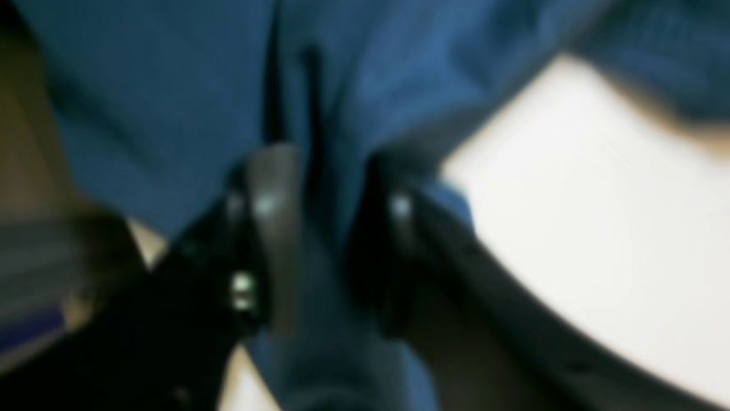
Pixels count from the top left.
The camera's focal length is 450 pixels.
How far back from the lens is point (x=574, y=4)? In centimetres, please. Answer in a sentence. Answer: Its depth is about 14.2 cm.
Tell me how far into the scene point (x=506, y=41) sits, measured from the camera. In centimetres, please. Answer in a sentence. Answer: Point (x=506, y=41) sits about 14.4 cm away.
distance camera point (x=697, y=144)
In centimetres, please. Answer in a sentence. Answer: I'd say 17.2 cm.
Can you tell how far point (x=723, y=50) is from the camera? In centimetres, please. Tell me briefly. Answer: Depth: 15.2 cm.
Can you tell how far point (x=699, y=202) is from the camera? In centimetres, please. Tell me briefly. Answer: Close to 17.3 cm.
